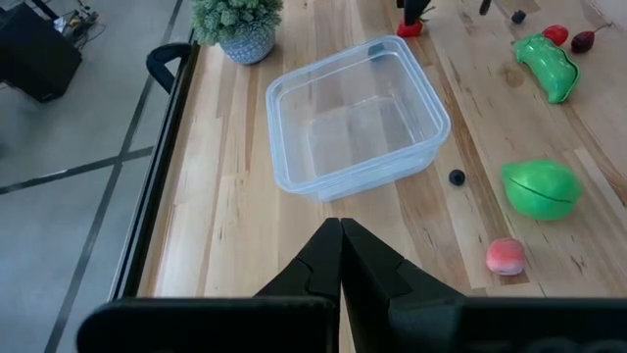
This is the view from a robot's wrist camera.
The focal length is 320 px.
If the green ball were pushed directly away from the centre of the photo, which way would it move in the image, left or right?
(1) left
(2) right
-> (2)
Relative to the green ball, is a leftward gripper move in the camera view a move toward or away from it?
(1) toward
(2) away from
-> (2)
